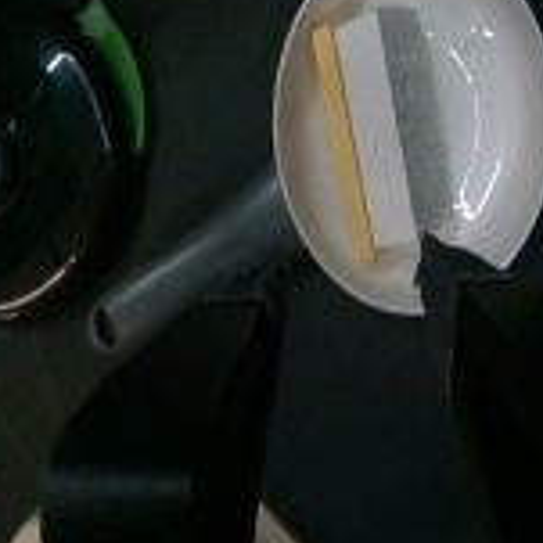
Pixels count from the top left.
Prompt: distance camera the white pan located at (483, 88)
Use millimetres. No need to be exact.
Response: 243 mm

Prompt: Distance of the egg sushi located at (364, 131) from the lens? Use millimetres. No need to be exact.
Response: 239 mm

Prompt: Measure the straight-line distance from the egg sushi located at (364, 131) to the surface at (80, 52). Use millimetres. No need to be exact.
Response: 131 mm

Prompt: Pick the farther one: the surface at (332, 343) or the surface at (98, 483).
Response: the surface at (332, 343)

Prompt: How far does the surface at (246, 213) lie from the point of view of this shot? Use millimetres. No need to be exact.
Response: 259 mm

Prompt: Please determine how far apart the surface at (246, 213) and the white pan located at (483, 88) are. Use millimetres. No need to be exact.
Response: 116 mm

